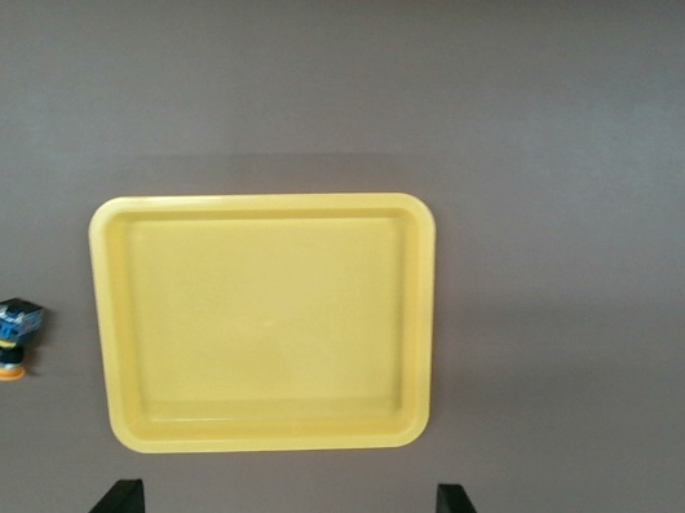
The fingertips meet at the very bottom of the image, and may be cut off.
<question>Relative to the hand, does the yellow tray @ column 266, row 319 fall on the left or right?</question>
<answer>Left</answer>
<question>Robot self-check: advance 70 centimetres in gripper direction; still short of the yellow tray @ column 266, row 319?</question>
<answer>No</answer>
